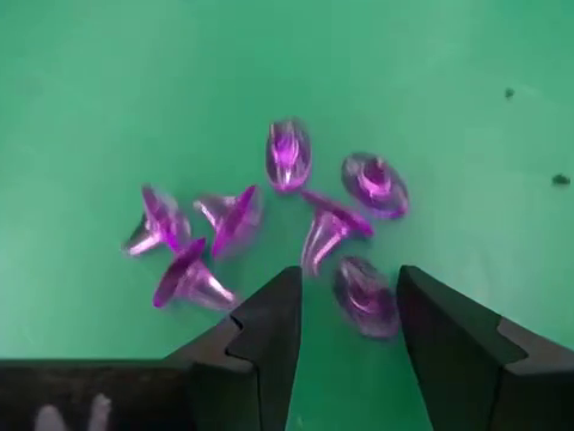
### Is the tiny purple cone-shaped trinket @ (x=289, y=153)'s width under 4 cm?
yes

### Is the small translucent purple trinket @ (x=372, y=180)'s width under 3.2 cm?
yes

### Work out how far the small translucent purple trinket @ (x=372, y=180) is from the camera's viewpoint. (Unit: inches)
It's 4.6 in away.

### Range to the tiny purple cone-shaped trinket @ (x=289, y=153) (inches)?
Close to 4.9 in.

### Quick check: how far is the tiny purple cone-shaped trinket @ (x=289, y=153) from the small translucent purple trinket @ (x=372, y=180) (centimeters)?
Best guess: 2.7 cm.

